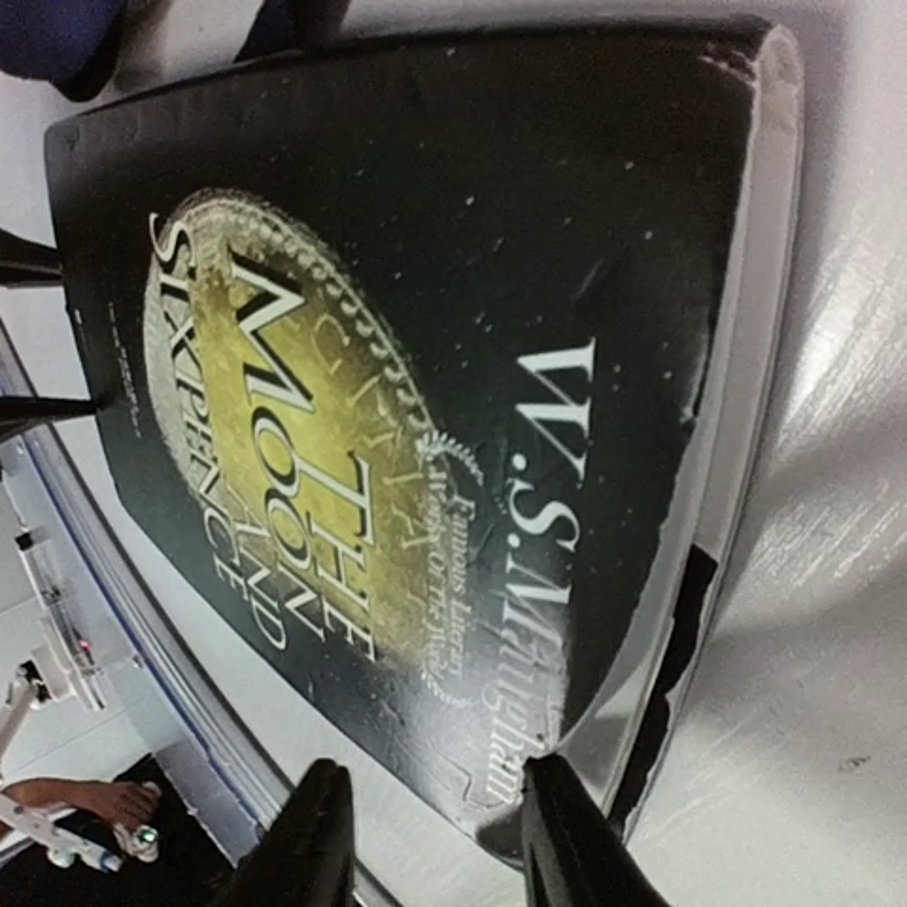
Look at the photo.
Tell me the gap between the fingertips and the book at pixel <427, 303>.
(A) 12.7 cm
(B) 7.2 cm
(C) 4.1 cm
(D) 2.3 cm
(B)
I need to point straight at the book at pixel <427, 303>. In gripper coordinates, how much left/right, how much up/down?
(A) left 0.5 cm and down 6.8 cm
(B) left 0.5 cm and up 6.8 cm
(B)
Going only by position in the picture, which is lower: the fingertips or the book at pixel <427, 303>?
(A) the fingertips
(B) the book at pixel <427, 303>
(A)
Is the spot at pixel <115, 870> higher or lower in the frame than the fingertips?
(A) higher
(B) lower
(B)
